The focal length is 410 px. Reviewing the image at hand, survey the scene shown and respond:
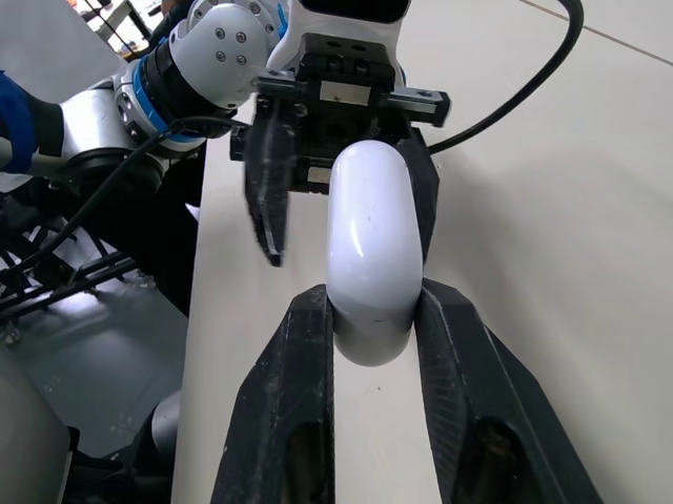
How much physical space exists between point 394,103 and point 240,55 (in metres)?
0.115

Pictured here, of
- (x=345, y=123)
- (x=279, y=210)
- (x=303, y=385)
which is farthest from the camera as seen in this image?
(x=345, y=123)

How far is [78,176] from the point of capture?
0.889ft

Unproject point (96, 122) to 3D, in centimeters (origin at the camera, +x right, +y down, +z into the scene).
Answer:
(-16.1, -9.0, 27.3)

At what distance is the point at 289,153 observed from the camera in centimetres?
14.0

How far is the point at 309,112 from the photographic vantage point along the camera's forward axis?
16.6cm

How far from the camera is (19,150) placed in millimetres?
255

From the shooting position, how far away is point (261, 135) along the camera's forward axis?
14.2 cm

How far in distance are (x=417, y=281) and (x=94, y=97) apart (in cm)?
29.0

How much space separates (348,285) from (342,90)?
0.349 ft

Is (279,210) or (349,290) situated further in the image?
(279,210)

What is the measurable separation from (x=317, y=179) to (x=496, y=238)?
117 mm

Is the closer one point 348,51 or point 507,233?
point 348,51

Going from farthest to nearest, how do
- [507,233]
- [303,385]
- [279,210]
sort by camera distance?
1. [507,233]
2. [279,210]
3. [303,385]

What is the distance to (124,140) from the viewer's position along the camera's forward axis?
278 mm

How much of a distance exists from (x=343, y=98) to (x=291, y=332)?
0.120m

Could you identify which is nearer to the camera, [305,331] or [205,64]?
[305,331]

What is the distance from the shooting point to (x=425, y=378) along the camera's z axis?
80 mm

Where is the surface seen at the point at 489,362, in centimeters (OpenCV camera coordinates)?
(2.5, 1.7, 6.6)

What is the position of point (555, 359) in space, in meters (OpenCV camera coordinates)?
(0.099, 0.047, 0.183)

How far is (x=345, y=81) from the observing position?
0.157m

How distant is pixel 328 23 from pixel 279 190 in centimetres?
8.1

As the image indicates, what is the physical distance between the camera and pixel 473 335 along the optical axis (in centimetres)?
7.0
